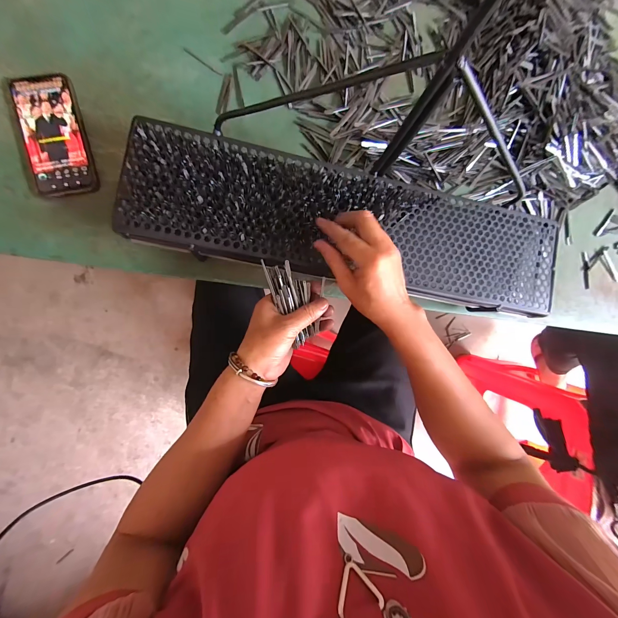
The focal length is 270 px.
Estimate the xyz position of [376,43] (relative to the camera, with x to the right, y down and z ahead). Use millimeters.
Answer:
(112, -441, 446)

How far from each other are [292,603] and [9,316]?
1.28 m

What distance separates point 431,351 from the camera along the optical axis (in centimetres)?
30.1

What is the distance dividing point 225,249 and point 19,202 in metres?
0.30

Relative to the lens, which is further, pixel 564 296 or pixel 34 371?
pixel 34 371

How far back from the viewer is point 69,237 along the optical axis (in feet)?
1.24

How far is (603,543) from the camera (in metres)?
0.20

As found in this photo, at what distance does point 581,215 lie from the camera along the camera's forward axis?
0.49 m

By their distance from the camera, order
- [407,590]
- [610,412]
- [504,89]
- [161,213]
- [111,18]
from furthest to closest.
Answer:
[610,412] → [504,89] → [111,18] → [161,213] → [407,590]

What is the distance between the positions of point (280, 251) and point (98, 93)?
1.150ft

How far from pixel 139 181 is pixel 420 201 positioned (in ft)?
1.17

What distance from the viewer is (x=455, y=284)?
380mm

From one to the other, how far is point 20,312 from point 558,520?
4.616 ft

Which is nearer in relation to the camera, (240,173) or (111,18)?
(240,173)

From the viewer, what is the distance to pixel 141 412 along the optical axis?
3.148 ft

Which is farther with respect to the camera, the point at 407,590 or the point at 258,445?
the point at 258,445

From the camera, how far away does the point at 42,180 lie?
362 mm

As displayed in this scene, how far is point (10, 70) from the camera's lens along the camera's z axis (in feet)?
1.20

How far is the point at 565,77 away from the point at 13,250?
908 mm

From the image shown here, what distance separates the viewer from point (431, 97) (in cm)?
23.9

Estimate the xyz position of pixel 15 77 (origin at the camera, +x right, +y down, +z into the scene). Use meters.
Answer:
(-0.400, -0.316, 0.366)

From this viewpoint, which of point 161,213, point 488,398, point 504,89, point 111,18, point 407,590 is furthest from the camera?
point 488,398

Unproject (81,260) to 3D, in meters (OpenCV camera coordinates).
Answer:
(-0.322, -0.068, 0.379)
